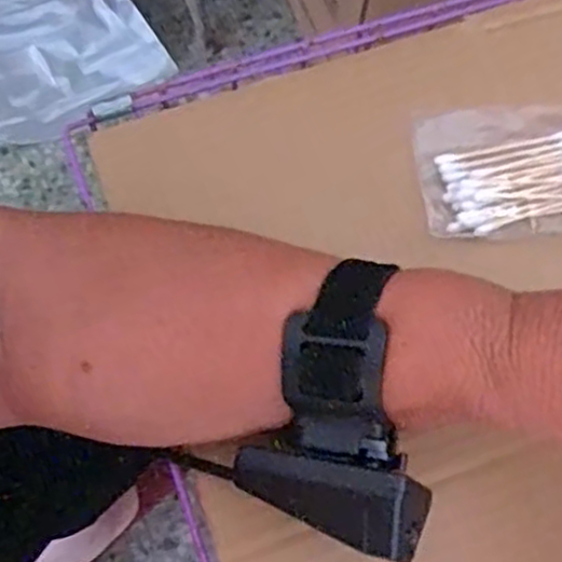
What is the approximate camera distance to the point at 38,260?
0.30 metres

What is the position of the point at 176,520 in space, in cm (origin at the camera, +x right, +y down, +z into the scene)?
(-11.6, 26.4, 85.2)

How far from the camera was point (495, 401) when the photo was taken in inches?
10.08

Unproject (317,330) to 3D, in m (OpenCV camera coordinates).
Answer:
(0.013, 0.017, 0.272)

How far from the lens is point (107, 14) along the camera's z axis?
1023 millimetres

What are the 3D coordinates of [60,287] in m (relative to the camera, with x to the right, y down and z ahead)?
(-0.084, 0.003, 0.293)

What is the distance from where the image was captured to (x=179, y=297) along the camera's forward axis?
0.29m

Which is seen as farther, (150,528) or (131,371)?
(150,528)

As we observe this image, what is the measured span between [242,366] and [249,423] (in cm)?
3.1

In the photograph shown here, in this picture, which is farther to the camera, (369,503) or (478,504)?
(478,504)

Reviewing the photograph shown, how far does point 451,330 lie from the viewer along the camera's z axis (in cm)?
26.0

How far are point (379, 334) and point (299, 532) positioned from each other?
107 mm

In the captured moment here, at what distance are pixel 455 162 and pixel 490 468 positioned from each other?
0.470 feet

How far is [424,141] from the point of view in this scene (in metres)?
0.38

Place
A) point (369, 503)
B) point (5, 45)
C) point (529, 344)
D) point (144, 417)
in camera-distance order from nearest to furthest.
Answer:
point (529, 344), point (369, 503), point (144, 417), point (5, 45)

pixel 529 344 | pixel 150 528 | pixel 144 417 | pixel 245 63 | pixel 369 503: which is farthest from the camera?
pixel 150 528

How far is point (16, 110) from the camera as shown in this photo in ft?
3.29

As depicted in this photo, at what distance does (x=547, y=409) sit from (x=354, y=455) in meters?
0.07

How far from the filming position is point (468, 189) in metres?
0.36

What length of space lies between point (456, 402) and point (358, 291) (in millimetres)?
51

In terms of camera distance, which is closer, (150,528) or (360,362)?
(360,362)

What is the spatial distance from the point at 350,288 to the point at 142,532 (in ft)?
2.16

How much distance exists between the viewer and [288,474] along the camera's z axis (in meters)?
0.29
